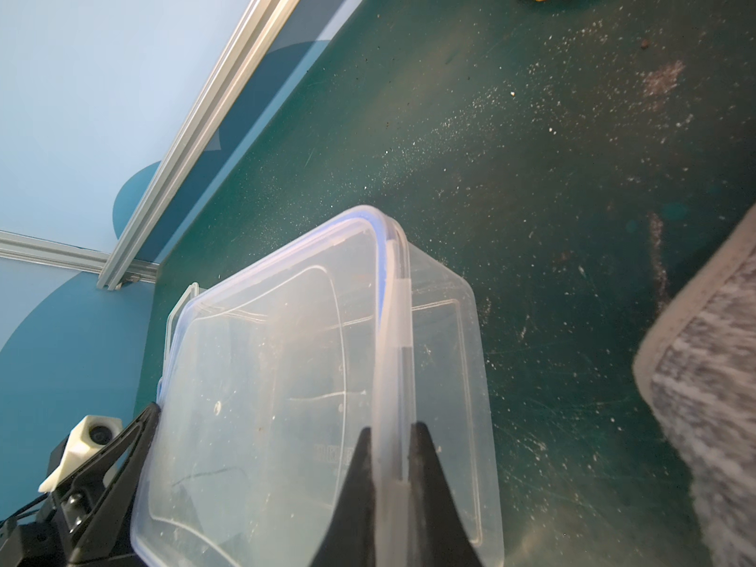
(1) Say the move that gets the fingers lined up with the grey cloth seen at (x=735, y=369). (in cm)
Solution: Right by 9.9cm / up by 2.4cm.
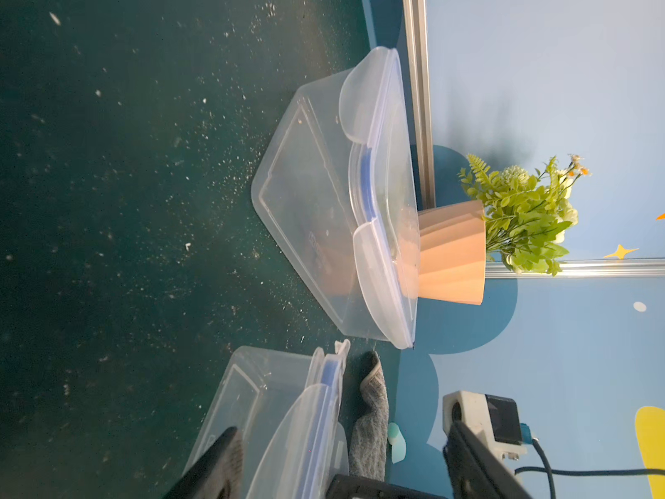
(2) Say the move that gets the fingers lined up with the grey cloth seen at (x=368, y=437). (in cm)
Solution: Right by 3.0cm / down by 25.5cm.
